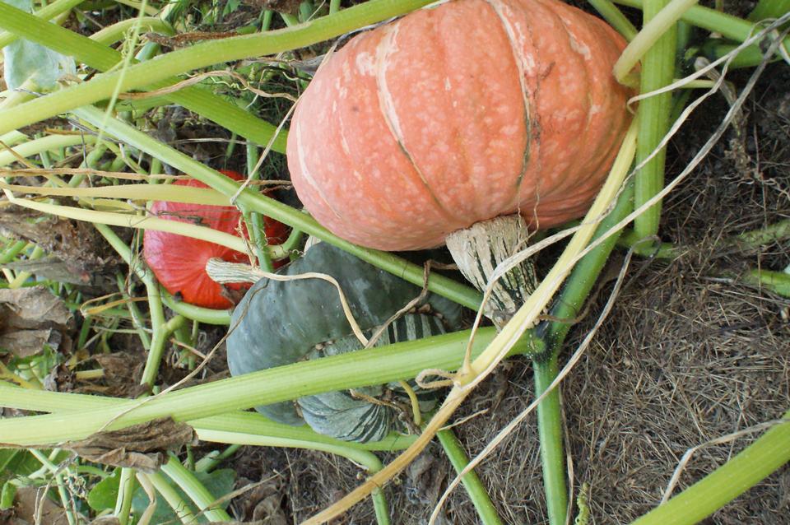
Operator: Would the green squash make it through a 40 centimetres-wide passage? Return JSON.
Robot: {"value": true}
Operator: The red pumpkin at (197, 252) less wide than 20 centimetres? Return JSON.
Robot: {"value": true}
Operator: What would the green vine stem at (278, 207) measure tip to tip? Report lengths in centimetres. Return JSON.
Robot: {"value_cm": 34}
Operator: Hey, how wide's the pumpkin stem at (487, 260)? Report lengths in centimetres. Return JSON.
Robot: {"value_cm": 5}
Operator: Which one is more in the foreground, the withered leaf at (136, 443) or the green vine stem at (278, 207)? Return JSON.
Robot: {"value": "withered leaf"}
Operator: Estimate the distance from the camera to the green squash. Report lengths in centimetres. Return JSON.
Robot: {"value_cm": 76}
